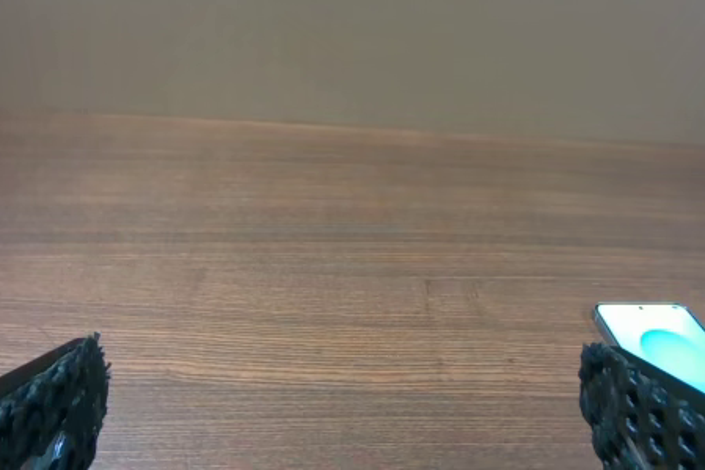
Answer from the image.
The sideways correction needed to align the end effector with the phone at x=682, y=352 is 22 cm to the right.
In the pointing direction, the distance still to close between the jaws and the phone at x=682, y=352 is 18 cm.
